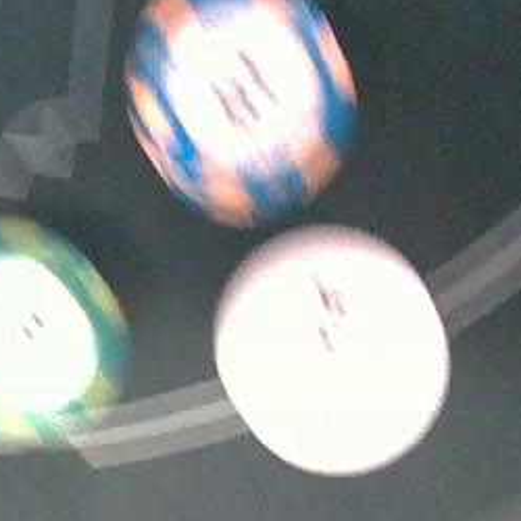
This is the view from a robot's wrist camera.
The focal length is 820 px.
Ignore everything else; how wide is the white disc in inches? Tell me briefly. About 1.9 inches across.
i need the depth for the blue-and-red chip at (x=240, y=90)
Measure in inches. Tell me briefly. Maybe 6.2 inches.
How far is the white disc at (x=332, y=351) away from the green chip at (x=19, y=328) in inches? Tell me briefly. Best guess: 2.6 inches.
